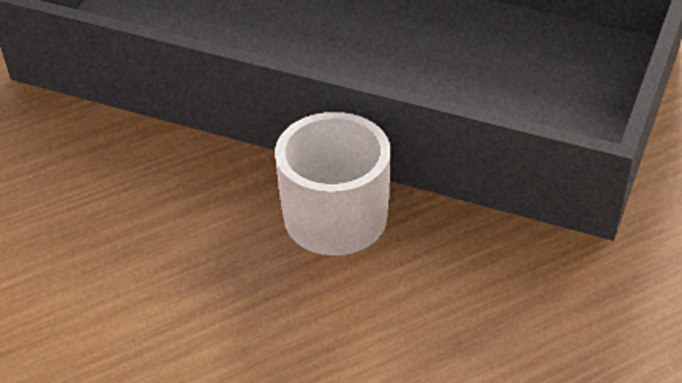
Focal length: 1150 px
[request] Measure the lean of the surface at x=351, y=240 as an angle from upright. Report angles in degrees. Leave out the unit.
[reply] 3
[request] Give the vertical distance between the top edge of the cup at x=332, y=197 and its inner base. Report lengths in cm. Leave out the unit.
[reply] 4.0
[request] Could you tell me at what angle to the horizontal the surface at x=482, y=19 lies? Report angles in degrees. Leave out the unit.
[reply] 0
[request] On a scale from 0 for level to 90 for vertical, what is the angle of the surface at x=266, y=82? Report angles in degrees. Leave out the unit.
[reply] 90
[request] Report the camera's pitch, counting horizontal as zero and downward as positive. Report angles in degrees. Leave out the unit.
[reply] 45
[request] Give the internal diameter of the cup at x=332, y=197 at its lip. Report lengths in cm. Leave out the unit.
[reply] 4.3
